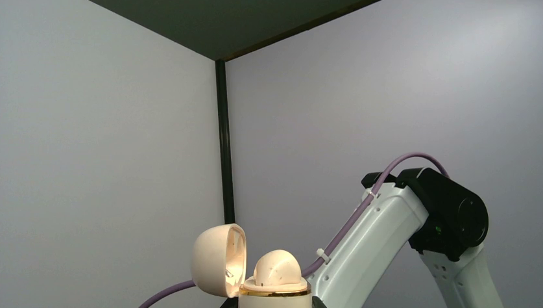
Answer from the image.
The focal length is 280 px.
From where this photo was taken, how far away is pixel x=131, y=245? (in m) Just the number.
0.744
What's the camera's distance to pixel x=119, y=169? (in m) Just the number.
0.743
Let me know whether pixel x=243, y=84 is farther from the camera than 1.6m. (Y/N)
N
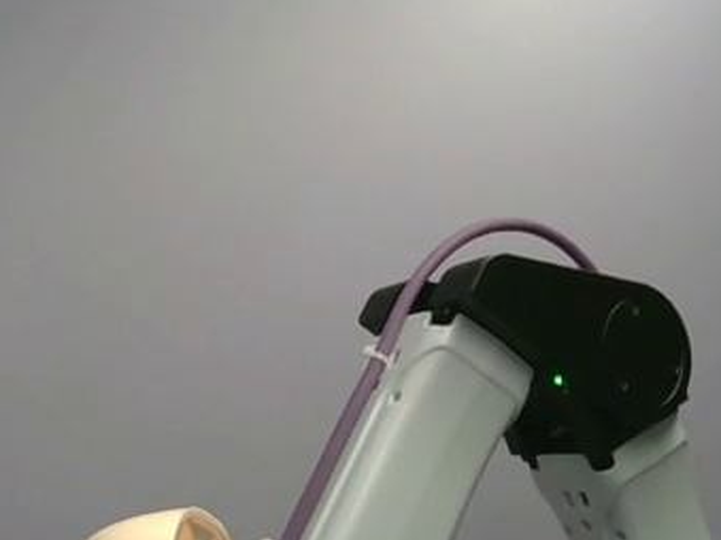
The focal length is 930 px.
From where this photo was taken, how far away is pixel x=568, y=294? (in m) Just the number.
0.389
What's the camera's distance to pixel x=143, y=322? (in m) Just the number.
0.884
Let me know whether pixel x=347, y=130 is farther from the camera than 0.44m. (Y/N)
Y
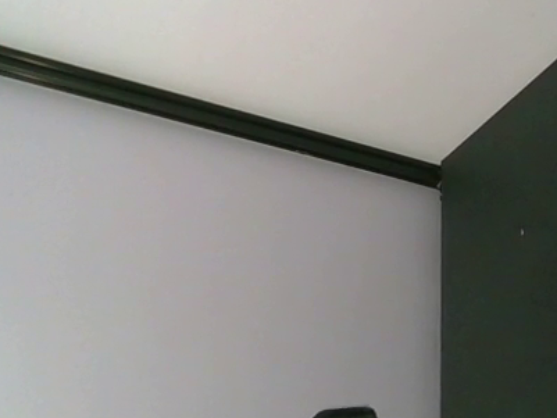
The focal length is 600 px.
From where this photo was taken, how far away is pixel x=90, y=64? (in m) Just the number.
0.830
What's the camera's distance to pixel x=190, y=146? (in m) Just the number.
0.879
Let me know whether pixel x=345, y=38 is farther from the camera than 2m. (Y/N)
N
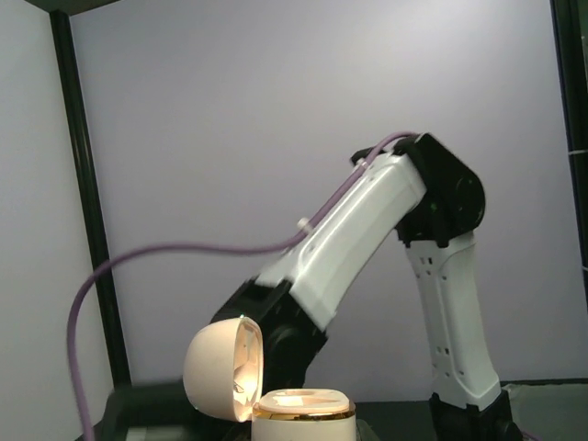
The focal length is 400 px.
From where this photo was taken, how far away is pixel x=391, y=50? (in m) Just the number.
0.765
What's the camera's distance to pixel x=480, y=175? (in m) Just the number.
0.737
Let me know whether pixel x=197, y=25 is farther from the camera than 2m. (Y/N)
N
